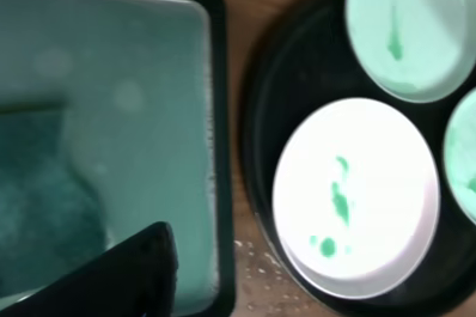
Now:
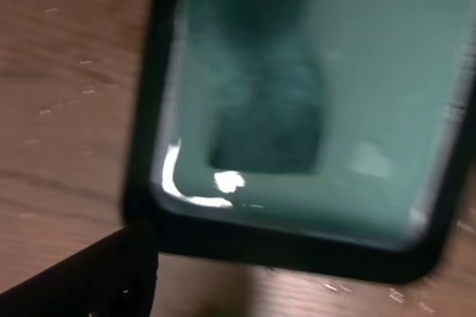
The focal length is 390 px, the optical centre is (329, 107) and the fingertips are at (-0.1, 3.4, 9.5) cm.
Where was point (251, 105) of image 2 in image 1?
[24, 227]
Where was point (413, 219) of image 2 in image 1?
[212, 278]
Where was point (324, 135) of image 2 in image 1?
[105, 231]
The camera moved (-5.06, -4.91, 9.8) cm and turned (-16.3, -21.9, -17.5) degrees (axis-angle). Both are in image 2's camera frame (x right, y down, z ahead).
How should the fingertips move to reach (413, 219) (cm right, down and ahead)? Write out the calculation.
In image 1: (212, 278)
Lens distortion: small
Corrected for the turn = (212, 278) rotated by (16.3, 21.9, 17.5) degrees = (341, 137)
Shift in y = 137 - 219 = -82 px
Pixels from centre = 137 - 107 = 30 px
Depth = (focal length * move down - pixels from centre * move ahead) / shift = (390 * (-4.91) - 30 * 9.8) / (-82) = (-1914.9 - 294) / (-82) = -2208.9 / (-82) = 26.9 cm
Right of the camera = (x - centre x) * depth / focal length = (413 - 329) * 26.9 / 390 = 5.8 cm
Down from the camera = (y - centre y) * depth / focal length = (219 - 107) * 26.9 / 390 = 7.7 cm
From the fingertips = (right, down, depth) - fingertips = (5.8, 7.7, 26.9) - (-0.1, 3.4, 9.5) = (5.9, 4.3, 17.4) cm
Between the fingers? no
